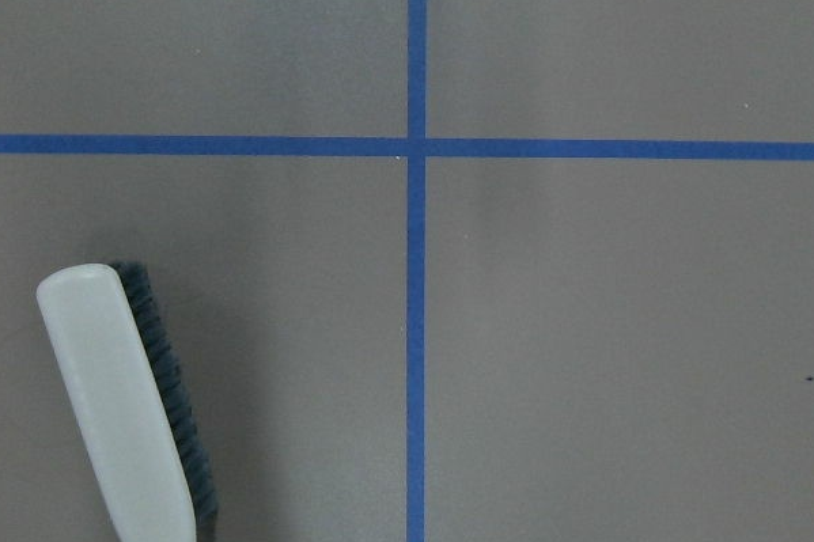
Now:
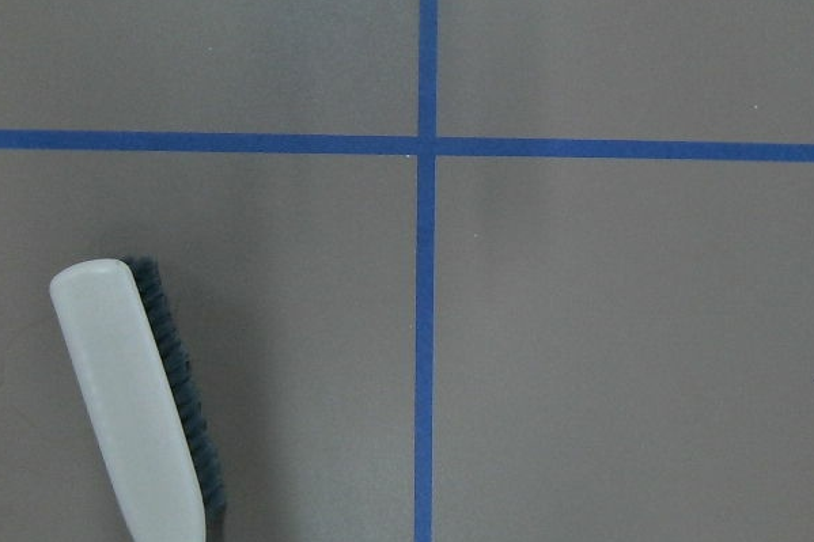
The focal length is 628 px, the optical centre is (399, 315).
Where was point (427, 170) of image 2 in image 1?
[417, 171]
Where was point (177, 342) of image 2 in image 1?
[166, 347]
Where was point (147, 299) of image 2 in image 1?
[135, 304]
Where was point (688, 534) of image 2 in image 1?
[681, 534]
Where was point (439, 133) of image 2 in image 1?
[429, 135]
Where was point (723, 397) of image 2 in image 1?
[716, 397]
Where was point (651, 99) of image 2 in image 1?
[641, 99]
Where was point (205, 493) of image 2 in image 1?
[196, 498]
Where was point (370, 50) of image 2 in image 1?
[358, 52]
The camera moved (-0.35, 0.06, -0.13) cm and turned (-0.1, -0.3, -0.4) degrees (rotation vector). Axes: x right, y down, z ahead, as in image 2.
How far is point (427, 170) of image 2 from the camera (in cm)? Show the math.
In image 1: (417, 171)
Lens distortion: small
With the camera's turn undone = (417, 171) rotated by (0.1, 0.3, 0.4) degrees = (421, 170)
Disparity in x = 421 − 427 = -6 px, too small to triangulate
Estimated depth ≈ 34.6 cm
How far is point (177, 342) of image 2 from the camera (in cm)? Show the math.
In image 1: (166, 347)
Lens distortion: small
With the camera's turn undone = (166, 347) rotated by (0.1, 0.3, 0.4) degrees = (170, 344)
Disparity in x = 170 − 177 = -7 px, too small to triangulate
Estimated depth ≈ 34.0 cm
